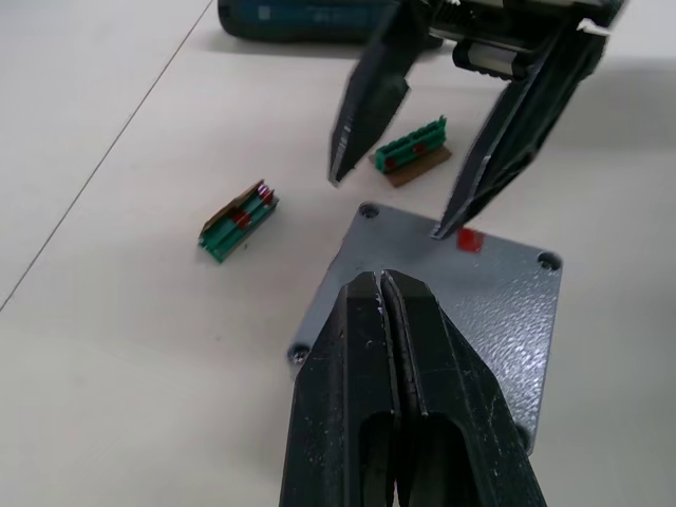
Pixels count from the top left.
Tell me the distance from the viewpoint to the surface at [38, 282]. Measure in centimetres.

about 22.0 cm

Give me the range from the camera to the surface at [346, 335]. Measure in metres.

about 0.067 m

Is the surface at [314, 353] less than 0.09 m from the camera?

yes

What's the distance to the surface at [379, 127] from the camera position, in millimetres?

about 166 mm

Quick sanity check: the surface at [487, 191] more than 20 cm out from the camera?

no

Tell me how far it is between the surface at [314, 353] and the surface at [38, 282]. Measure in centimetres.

about 21.7 cm

